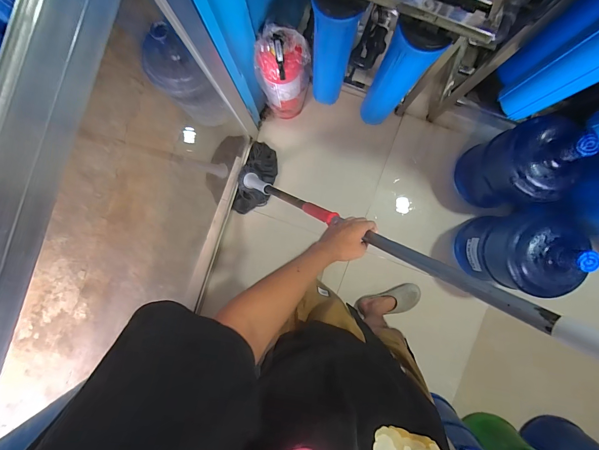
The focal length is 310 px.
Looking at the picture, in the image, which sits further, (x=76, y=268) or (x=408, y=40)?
(x=76, y=268)

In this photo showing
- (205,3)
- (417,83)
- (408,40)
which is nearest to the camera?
(205,3)

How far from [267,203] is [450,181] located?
776 mm

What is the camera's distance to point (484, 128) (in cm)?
128.6

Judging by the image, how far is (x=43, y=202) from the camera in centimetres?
38.2

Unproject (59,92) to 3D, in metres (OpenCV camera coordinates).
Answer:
(-0.275, -0.151, 0.359)

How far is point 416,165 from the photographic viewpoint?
137.0 cm

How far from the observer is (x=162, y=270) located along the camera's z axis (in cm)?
131.7

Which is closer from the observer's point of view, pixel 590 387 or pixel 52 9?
pixel 52 9

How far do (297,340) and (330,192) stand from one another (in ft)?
2.946

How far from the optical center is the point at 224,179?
1.294m

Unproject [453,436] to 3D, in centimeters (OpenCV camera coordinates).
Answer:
(50.3, 69.0, 102.5)

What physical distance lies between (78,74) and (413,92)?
107.1 cm

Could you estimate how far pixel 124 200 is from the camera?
130.3 cm

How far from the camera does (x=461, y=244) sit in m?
1.258

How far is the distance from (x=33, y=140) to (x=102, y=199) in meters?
1.083

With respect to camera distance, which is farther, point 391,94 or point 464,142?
point 464,142

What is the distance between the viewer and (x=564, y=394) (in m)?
1.467

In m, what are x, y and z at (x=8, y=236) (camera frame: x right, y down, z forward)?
(-0.321, 0.013, 0.346)

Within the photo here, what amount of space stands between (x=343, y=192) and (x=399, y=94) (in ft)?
1.543

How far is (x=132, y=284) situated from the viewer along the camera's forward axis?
1318mm

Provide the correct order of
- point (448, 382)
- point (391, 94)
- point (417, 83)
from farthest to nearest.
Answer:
point (448, 382)
point (417, 83)
point (391, 94)

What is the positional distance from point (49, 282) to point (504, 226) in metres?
1.702
